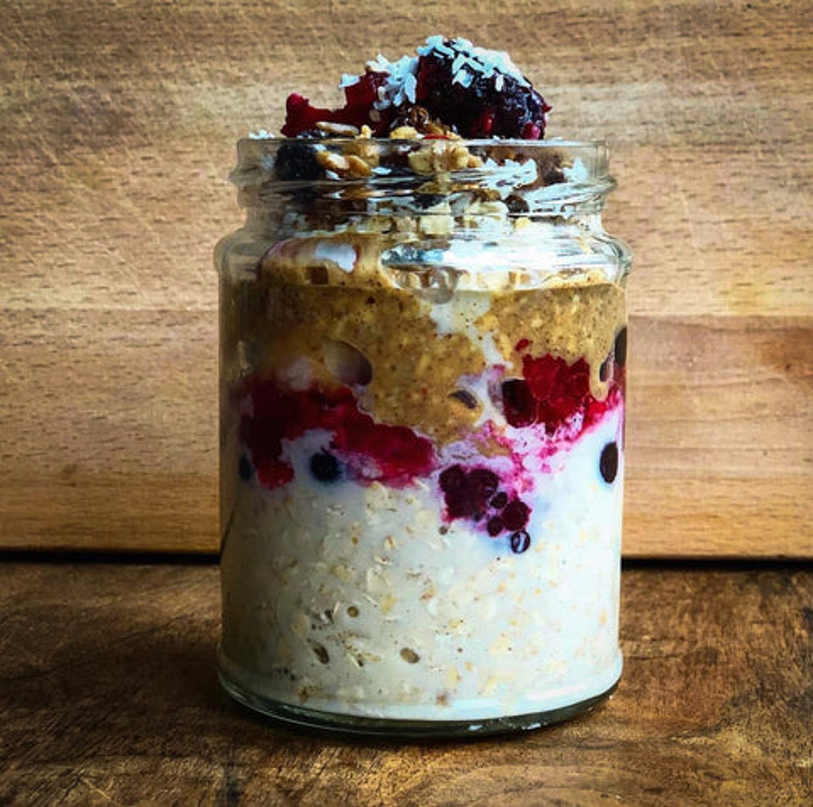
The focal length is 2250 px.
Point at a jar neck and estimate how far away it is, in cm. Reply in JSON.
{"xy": [420, 178], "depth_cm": 39.7}
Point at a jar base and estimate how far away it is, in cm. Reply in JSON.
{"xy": [405, 726], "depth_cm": 40.7}
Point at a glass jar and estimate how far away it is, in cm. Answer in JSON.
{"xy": [424, 433], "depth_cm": 40.1}
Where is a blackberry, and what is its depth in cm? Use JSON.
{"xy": [478, 95], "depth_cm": 40.9}
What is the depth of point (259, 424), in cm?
41.5
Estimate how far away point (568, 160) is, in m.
0.410
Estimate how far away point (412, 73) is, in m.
0.413
